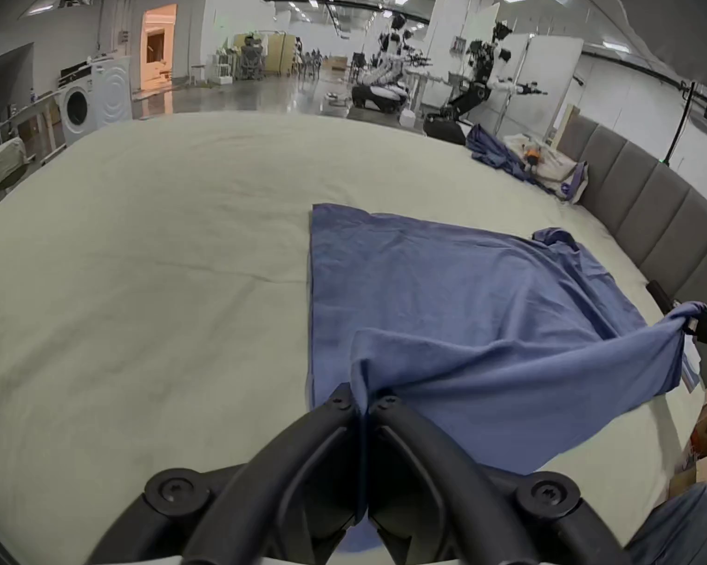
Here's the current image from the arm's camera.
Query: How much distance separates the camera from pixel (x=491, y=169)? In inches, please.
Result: 29.1in, roughly.
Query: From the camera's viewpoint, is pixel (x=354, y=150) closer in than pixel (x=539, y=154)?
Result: Yep
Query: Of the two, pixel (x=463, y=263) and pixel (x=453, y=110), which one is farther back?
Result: Pixel (x=453, y=110) is the farther one.
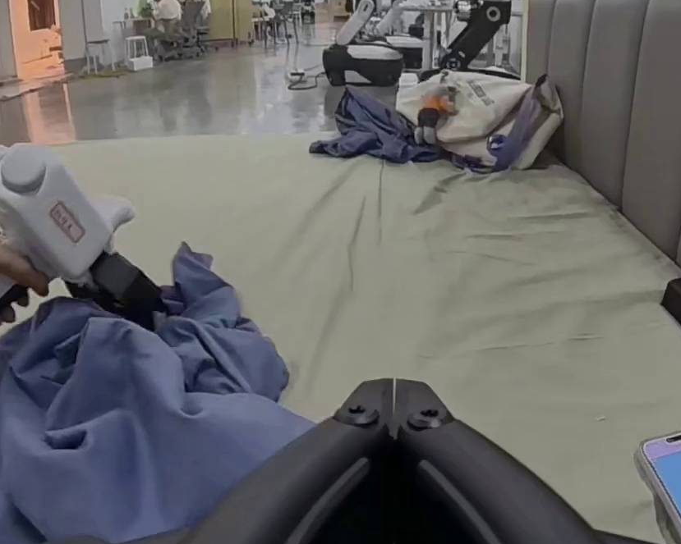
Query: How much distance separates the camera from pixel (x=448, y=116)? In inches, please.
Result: 34.5in, roughly.
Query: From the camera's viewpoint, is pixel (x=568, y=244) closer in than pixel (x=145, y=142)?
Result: Yep
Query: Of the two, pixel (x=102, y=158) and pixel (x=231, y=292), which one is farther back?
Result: Pixel (x=102, y=158) is the farther one.
